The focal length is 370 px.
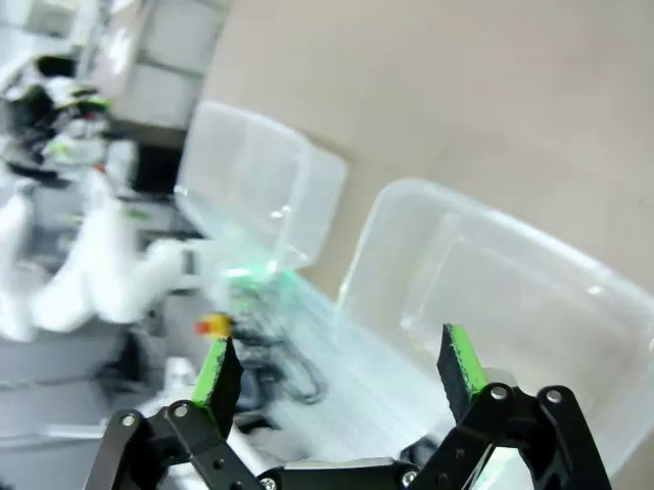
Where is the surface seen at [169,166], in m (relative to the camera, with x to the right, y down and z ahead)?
(-0.795, -0.433, 1.719)

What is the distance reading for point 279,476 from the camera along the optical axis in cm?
7.7

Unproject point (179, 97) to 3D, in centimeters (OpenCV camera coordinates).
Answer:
(-105.6, -111.0, 234.8)

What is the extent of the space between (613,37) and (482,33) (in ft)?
0.535

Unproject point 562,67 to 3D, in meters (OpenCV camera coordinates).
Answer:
(0.253, -0.199, 0.307)

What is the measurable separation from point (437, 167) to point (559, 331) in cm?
23.2

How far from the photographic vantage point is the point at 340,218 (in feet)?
1.740

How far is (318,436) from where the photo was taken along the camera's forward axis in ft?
2.577

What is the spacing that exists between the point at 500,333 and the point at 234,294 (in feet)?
2.132

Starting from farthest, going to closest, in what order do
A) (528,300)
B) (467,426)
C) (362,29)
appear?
1. (362,29)
2. (528,300)
3. (467,426)

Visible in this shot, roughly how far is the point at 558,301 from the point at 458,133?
0.721 feet

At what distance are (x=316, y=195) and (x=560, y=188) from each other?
1.006 ft

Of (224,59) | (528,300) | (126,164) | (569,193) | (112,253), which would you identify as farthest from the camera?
(126,164)

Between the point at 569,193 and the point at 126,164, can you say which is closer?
the point at 569,193

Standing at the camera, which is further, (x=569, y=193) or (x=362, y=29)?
(x=362, y=29)

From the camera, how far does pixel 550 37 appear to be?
310 mm

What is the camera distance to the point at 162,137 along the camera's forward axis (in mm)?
1769

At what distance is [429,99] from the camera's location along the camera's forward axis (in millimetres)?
424

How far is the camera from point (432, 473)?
74 millimetres

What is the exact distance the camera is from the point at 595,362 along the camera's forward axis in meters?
0.293

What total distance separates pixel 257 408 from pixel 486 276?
2.479 ft

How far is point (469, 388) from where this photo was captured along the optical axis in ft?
0.353

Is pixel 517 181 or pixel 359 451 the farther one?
pixel 359 451
